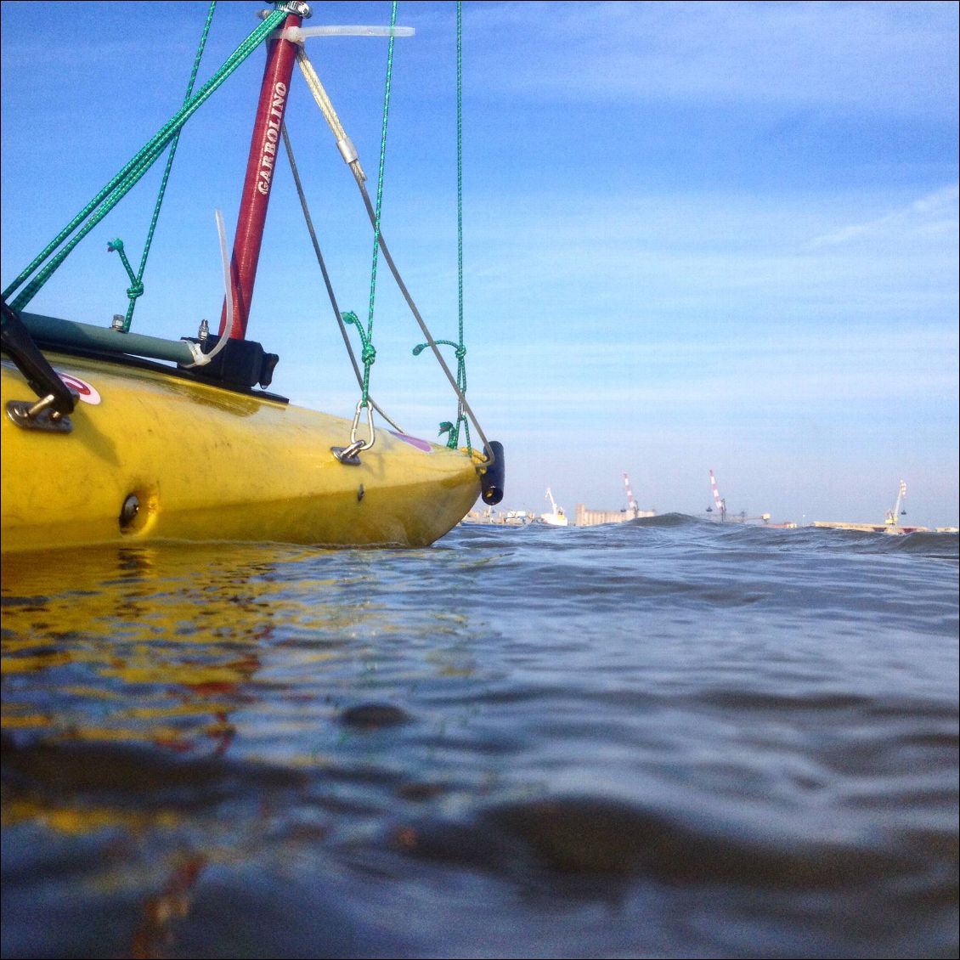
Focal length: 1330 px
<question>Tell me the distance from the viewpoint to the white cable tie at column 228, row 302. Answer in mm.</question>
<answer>About 1637 mm from the camera.</answer>
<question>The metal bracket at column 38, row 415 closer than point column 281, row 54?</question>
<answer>Yes.</answer>
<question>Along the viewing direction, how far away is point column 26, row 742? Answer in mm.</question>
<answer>It's 909 mm away.</answer>
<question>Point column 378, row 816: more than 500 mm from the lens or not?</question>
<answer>Yes.</answer>
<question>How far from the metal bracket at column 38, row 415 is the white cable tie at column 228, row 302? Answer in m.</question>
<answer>I'd say 0.361 m.</answer>
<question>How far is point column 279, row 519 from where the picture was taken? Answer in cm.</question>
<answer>About 160.5 cm from the camera.</answer>
